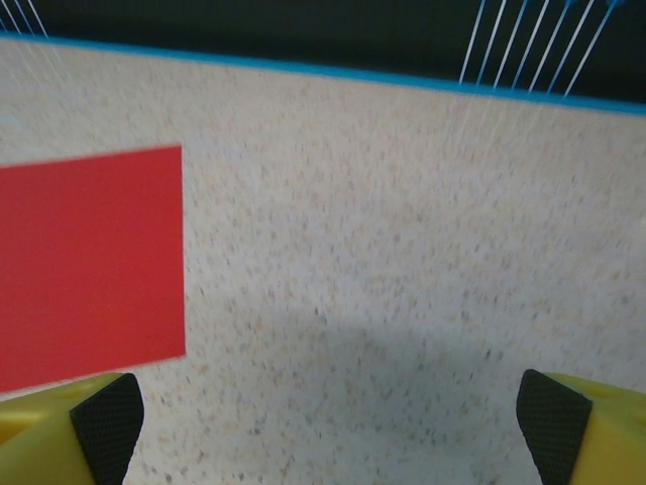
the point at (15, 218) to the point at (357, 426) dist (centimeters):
27.3
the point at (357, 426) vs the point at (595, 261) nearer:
point at (357, 426)
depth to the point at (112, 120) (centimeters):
35.5
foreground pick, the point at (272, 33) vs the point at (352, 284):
point at (352, 284)
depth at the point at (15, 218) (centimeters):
27.8
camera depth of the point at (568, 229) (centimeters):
28.0
